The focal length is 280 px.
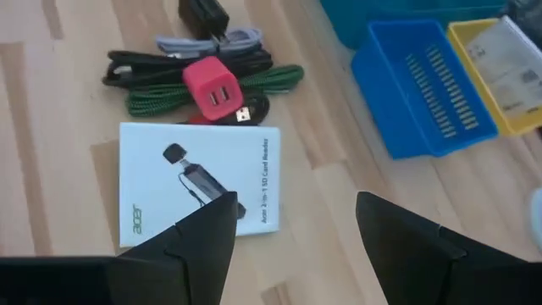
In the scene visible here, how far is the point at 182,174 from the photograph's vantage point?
196 mm

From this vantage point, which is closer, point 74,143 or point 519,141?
point 74,143

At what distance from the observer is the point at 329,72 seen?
31.9 centimetres

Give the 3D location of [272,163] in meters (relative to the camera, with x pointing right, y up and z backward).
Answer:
(-0.001, -0.008, -0.223)

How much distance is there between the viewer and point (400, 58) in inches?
14.09

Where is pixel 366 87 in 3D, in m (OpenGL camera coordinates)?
(0.106, 0.076, -0.312)

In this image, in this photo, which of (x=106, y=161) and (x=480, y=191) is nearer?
(x=106, y=161)

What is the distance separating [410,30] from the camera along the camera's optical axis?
0.316 metres

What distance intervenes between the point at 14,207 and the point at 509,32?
50.3cm

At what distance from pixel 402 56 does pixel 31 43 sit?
39.2cm

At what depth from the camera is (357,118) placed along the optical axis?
31.1 cm

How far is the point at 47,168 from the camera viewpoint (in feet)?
0.652

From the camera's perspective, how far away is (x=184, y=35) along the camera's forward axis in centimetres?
27.3

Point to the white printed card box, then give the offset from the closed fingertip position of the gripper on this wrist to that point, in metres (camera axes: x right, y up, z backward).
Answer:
[199,183], offset (-0.064, -0.002, -0.091)

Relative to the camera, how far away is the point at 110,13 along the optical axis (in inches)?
10.01

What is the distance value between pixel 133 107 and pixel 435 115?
1.115 feet

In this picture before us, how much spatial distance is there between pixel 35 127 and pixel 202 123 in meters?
0.123
